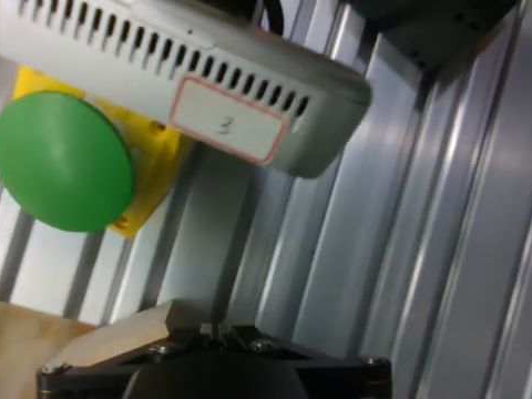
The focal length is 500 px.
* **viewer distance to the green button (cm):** 18.9
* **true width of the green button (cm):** 5.9
